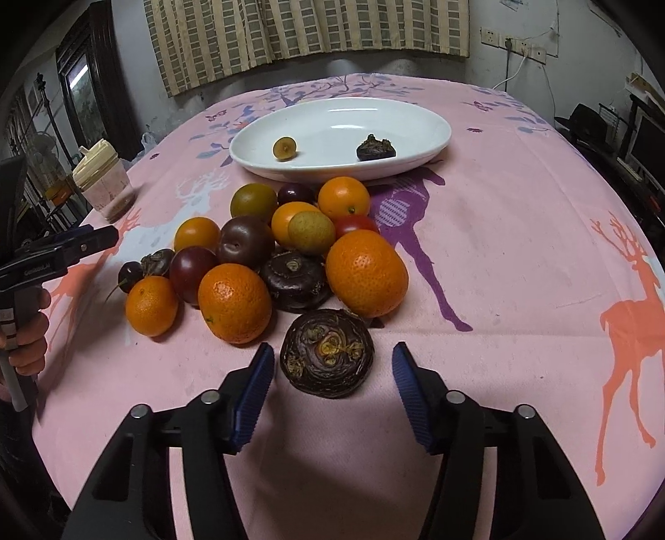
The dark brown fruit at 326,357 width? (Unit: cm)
4.1 centimeters
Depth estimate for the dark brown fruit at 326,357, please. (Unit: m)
0.108 meters
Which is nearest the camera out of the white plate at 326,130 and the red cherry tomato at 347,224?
The red cherry tomato
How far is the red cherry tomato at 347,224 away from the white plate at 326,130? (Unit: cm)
23.0 centimeters
